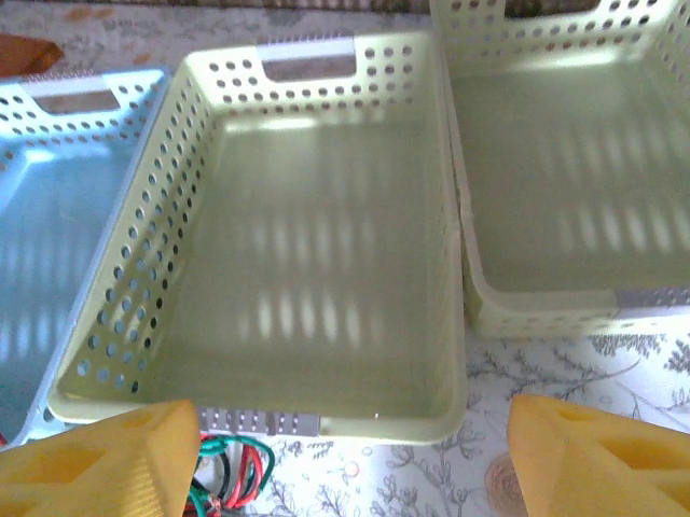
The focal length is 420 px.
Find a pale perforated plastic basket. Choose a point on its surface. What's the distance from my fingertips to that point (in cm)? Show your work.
Where the fingertips would meet: pixel (353, 418), depth ~ 9.3 cm
Pale perforated plastic basket: pixel (276, 288), depth ~ 31.5 cm
Forward = object depth - fingertip depth = 31.5 - 9.3 = 22.2 cm
Right of the fingertips ~ -5.5 cm
Down from the fingertips ~ -1.3 cm
Distance = sqrt(forward**2 + right**2 + down**2) = sqrt(22.2**2 + (-5.5)**2 + (-1.3)**2) = 22.9 cm
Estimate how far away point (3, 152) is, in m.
0.415
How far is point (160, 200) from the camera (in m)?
0.296
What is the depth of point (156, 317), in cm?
29.3
